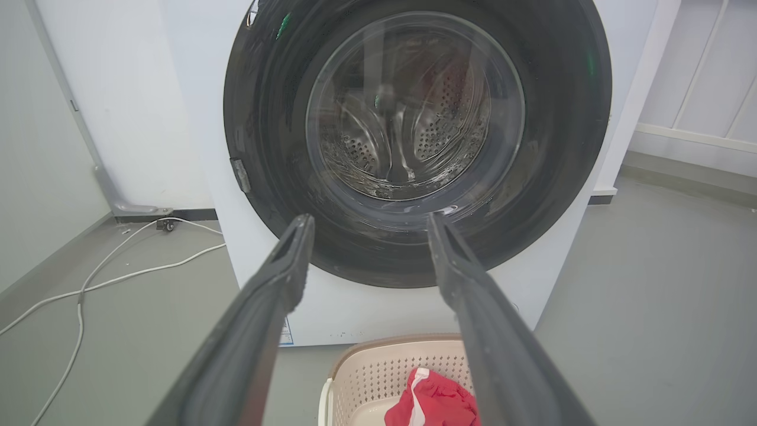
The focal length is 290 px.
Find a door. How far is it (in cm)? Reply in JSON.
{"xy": [568, 131], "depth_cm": 37.7}
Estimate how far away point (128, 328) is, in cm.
70.9
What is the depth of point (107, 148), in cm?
98.0
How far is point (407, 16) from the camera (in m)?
0.342
